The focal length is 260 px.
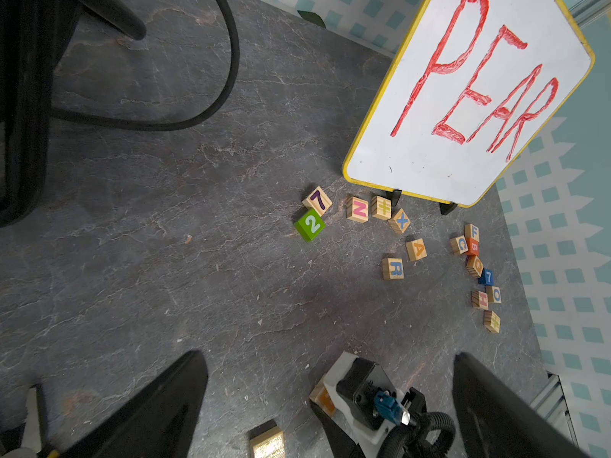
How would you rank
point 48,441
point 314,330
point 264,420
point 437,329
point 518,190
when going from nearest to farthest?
point 48,441, point 264,420, point 314,330, point 437,329, point 518,190

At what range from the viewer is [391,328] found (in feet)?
1.22

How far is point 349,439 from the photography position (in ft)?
0.77

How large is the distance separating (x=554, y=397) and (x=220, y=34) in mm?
934

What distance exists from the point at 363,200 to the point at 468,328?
306 mm

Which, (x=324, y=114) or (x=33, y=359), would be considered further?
(x=324, y=114)

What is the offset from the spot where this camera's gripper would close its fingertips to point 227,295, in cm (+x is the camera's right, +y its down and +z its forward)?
(-8.9, 1.7, 18.4)

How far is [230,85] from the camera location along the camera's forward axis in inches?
9.84

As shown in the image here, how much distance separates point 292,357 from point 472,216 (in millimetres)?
482

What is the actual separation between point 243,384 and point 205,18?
1.355 feet

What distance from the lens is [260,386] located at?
277 millimetres

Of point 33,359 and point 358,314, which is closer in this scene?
point 33,359

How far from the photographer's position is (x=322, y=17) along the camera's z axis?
466 millimetres

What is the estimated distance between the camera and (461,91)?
1.029 ft

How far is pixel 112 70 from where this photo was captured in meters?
0.27

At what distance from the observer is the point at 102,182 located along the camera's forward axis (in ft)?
0.82

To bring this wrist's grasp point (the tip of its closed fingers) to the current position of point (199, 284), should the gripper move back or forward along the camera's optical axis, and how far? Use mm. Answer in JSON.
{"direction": "forward", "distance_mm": 175}

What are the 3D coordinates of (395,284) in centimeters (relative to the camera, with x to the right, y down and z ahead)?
(14.4, 8.2, 39.3)

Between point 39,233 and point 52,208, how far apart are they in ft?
0.07

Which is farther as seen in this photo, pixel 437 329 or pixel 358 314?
pixel 437 329

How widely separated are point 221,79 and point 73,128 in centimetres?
16.0

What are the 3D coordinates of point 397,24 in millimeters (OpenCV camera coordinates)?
(189, -390, 497)

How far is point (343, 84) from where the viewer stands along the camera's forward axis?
0.43 m

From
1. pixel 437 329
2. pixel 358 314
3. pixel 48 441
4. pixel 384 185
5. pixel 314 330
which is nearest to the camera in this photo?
pixel 48 441

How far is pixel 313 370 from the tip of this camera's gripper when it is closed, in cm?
23.7

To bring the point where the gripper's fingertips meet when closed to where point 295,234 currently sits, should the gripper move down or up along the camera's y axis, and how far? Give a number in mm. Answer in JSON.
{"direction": "up", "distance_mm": 42}

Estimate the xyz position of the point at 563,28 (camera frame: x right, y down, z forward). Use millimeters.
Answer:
(333, -243, 296)
